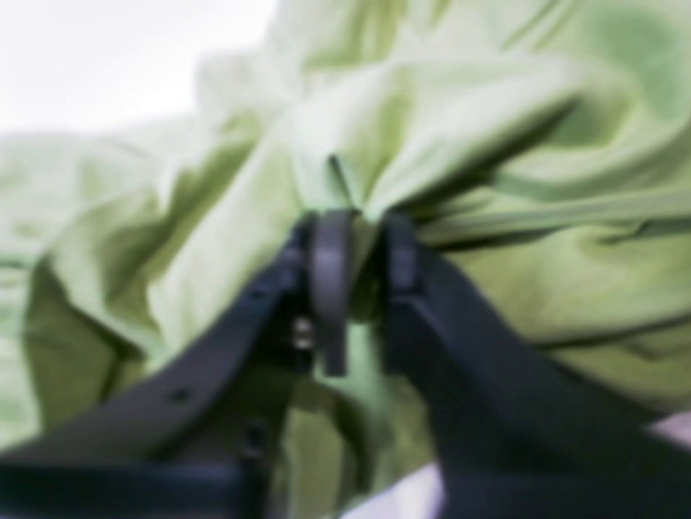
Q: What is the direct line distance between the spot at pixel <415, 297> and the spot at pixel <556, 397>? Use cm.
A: About 3.1 centimeters
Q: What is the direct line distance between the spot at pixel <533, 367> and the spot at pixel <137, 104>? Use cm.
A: About 18.9 centimeters
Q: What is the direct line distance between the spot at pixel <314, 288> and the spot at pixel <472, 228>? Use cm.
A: About 5.8 centimeters
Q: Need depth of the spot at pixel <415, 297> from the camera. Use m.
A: About 0.078 meters
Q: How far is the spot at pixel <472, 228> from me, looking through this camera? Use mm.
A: About 121 millimeters
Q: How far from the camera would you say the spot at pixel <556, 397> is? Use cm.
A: About 5.4 centimeters
